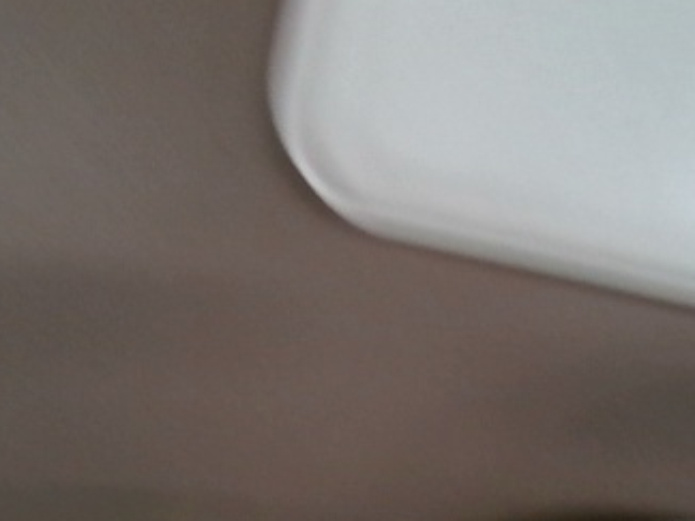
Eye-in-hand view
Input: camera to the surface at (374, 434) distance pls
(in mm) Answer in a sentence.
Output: The z-distance from the camera to the surface at (374, 434) is 230mm.
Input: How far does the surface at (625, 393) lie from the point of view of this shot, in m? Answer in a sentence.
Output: From where the picture was taken, the surface at (625, 393) is about 0.226m away.
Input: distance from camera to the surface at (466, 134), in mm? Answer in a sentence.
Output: The depth of the surface at (466, 134) is 223mm.
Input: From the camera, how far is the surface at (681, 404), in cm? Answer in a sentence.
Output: Relative to the camera, the surface at (681, 404) sits at a depth of 22.5cm.
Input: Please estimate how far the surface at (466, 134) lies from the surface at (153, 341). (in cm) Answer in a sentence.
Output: A straight line from the surface at (466, 134) to the surface at (153, 341) would be 10.3cm long.
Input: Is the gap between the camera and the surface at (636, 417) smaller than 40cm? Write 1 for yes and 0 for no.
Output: 1
